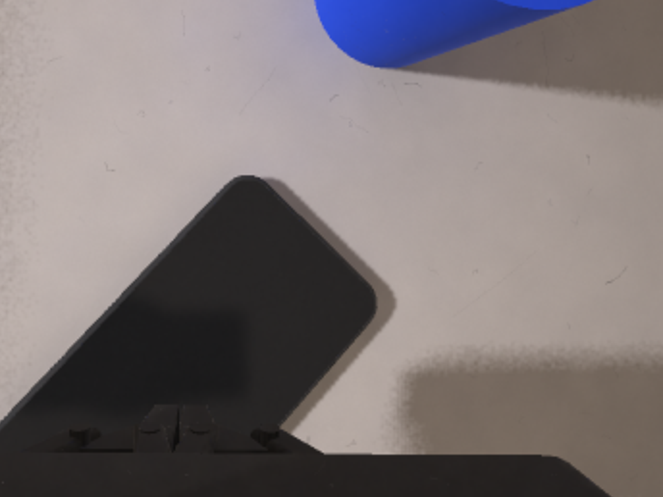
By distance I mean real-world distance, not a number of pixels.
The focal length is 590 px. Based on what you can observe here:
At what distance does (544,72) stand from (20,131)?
0.691 feet

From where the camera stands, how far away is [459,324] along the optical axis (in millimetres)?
249

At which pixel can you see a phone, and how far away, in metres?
[207, 328], 0.206 metres

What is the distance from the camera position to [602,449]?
271mm

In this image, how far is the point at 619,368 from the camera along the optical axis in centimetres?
27.4

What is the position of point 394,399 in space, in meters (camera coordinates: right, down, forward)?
(0.023, 0.059, 0.239)

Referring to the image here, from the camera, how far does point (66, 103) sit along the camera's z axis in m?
0.197

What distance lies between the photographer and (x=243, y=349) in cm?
21.0

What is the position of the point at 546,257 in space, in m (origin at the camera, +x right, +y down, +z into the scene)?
(0.086, 0.004, 0.263)

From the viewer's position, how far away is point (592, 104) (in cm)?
27.2

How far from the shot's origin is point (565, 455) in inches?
10.42

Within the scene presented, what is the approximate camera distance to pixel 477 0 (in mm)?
158
